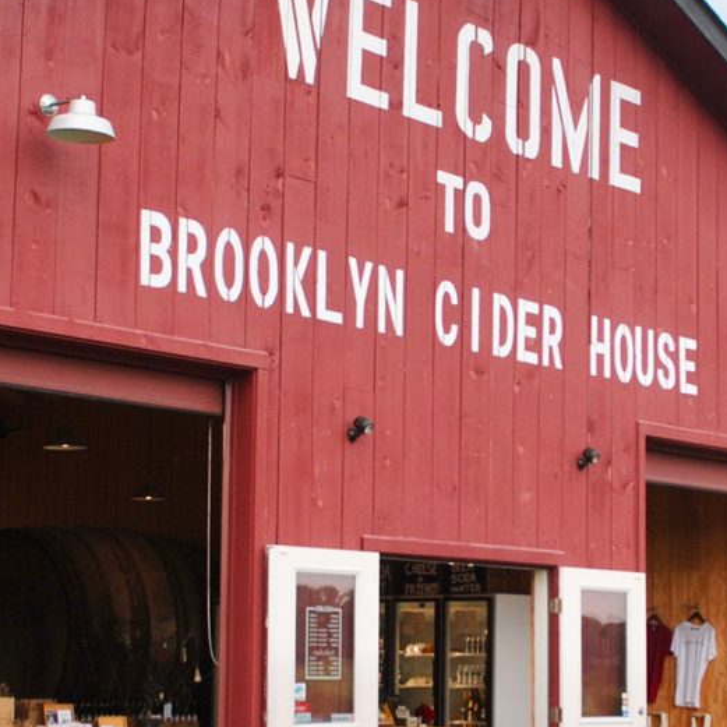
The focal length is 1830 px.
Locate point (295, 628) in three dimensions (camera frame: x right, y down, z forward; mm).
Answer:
(-388, 1506, 10349)

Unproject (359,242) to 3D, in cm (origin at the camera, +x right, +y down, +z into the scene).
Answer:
(-3, -74, 1120)

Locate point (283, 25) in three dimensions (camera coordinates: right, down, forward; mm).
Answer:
(-470, -1995, 10939)

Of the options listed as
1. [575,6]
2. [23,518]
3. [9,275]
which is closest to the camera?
[9,275]

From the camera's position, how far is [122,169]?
986cm

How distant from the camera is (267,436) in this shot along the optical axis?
10430 millimetres

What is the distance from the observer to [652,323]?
13346 mm

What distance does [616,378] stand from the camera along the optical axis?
12.9 m

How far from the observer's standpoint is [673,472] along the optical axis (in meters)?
13.7

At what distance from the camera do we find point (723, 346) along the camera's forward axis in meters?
14.0

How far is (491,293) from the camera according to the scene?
12025mm

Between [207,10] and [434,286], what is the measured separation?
7.61 ft

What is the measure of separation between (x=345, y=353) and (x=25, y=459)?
373 inches

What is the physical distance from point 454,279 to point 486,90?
1.41m

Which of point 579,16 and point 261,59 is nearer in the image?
point 261,59

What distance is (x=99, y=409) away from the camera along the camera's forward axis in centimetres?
1905

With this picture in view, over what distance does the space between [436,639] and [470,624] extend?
41cm

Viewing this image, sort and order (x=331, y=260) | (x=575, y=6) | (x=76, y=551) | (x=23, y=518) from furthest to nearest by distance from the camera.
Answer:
(x=23, y=518) > (x=76, y=551) > (x=575, y=6) > (x=331, y=260)

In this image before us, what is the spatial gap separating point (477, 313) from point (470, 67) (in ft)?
5.43

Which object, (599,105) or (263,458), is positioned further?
(599,105)

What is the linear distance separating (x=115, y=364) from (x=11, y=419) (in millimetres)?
10099

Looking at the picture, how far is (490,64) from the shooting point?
40.6 feet

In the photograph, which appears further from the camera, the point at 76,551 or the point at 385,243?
the point at 76,551
